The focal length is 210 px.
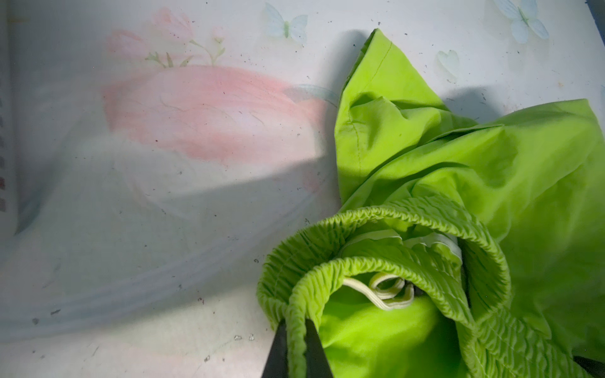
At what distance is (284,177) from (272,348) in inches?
4.54

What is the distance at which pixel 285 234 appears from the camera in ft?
0.532

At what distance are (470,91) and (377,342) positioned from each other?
0.279 metres

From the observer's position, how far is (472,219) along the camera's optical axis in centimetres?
14.0

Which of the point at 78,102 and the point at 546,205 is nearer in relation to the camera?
the point at 78,102

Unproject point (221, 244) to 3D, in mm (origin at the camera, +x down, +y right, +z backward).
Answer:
(25, -51, -149)

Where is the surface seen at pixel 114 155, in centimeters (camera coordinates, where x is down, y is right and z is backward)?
(-3.1, -11.8, -14.0)

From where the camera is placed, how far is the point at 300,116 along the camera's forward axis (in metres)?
0.181

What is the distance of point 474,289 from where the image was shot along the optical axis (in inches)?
5.96

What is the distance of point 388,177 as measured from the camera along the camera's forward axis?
17.0cm

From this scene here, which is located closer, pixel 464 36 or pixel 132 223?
pixel 132 223

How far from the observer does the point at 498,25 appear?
0.283 metres

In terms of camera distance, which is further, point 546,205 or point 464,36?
point 464,36

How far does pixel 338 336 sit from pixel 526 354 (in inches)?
5.60

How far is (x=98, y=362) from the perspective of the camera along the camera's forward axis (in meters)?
0.122

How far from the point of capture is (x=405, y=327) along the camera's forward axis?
0.496ft

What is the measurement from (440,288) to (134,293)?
193 mm

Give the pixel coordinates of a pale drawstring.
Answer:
(386, 291)
